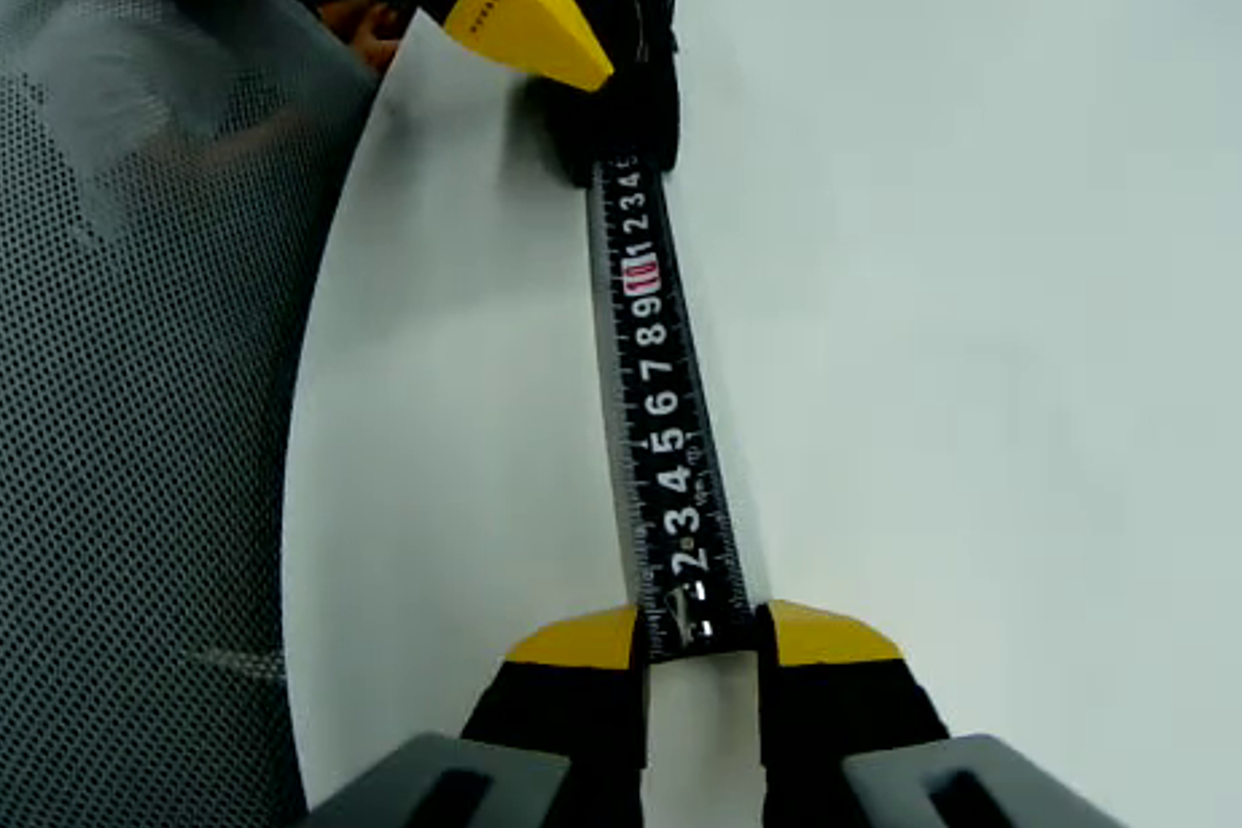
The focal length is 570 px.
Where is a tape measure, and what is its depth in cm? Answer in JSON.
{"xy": [673, 501], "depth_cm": 12.5}
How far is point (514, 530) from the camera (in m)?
0.138
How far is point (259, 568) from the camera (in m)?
0.140
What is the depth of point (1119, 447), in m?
0.138
